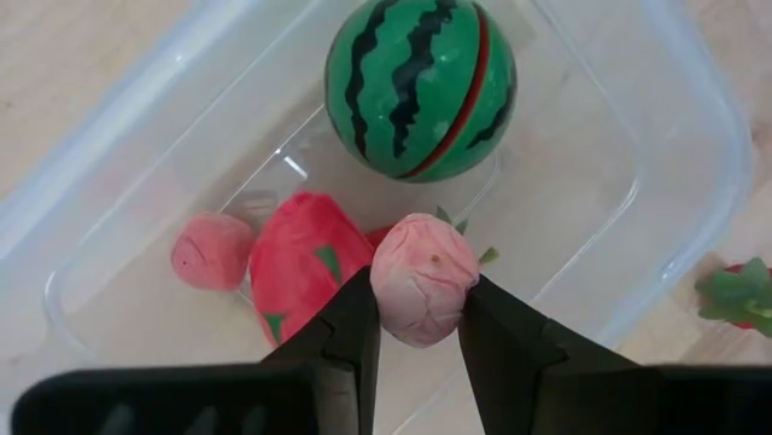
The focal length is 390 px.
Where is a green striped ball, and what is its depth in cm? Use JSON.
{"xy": [422, 76], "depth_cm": 10.4}
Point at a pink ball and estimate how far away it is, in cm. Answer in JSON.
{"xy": [425, 273], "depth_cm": 8.4}
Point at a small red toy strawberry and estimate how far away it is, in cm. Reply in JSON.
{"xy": [736, 289], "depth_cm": 19.2}
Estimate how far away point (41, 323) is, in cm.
15.7
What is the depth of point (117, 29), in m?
0.144
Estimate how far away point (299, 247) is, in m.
0.127
